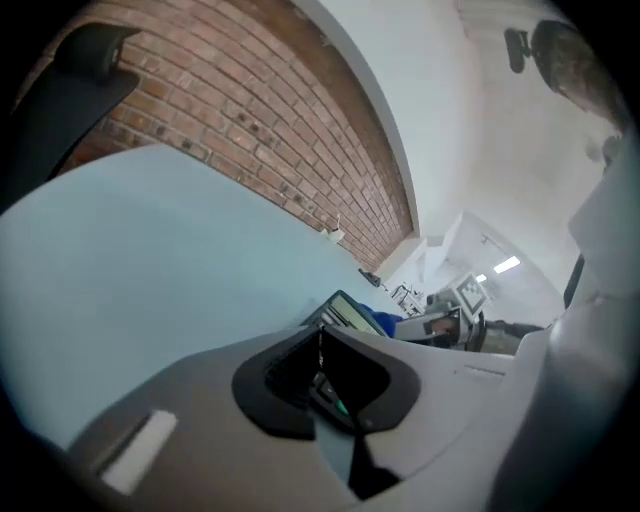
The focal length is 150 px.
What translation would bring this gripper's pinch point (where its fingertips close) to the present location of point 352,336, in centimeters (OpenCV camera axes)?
(1.3, -0.1, -2.2)

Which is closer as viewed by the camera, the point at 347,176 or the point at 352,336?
the point at 352,336

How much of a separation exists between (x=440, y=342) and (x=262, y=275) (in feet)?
0.974

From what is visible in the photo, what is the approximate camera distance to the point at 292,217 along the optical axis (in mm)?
718

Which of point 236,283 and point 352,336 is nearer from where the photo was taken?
point 352,336

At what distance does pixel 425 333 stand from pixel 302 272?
25.3cm

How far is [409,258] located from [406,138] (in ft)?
4.670

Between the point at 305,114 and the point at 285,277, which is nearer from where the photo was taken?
the point at 285,277

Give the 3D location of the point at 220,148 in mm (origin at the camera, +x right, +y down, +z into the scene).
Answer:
(-348, -371, 407)

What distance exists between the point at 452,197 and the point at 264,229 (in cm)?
196.4

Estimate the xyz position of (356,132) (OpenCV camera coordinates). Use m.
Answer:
(0.181, -0.605, 0.618)

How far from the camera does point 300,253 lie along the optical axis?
0.402m

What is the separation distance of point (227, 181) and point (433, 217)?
181.5cm

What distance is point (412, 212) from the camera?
1.254 metres

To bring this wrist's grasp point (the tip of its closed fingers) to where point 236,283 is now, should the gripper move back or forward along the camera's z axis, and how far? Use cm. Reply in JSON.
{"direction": "forward", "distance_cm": 5.8}

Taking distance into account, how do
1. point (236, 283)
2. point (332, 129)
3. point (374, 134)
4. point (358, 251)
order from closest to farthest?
1. point (236, 283)
2. point (332, 129)
3. point (374, 134)
4. point (358, 251)

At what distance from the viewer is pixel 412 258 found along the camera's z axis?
1756mm

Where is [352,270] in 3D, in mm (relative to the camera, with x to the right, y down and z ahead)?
(150, 75, 686)

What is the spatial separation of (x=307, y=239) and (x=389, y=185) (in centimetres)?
82.0

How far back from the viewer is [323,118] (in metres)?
0.511

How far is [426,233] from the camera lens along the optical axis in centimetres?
157.6

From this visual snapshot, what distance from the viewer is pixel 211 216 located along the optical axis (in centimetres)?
22.8

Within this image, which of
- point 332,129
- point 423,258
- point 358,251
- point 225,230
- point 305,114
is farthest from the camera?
point 423,258

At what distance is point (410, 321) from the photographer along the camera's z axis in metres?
0.198

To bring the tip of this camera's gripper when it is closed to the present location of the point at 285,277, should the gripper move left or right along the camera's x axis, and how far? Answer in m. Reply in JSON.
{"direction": "left", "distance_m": 0.069}

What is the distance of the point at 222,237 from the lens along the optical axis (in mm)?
211

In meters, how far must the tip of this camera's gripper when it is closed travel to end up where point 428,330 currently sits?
0.182
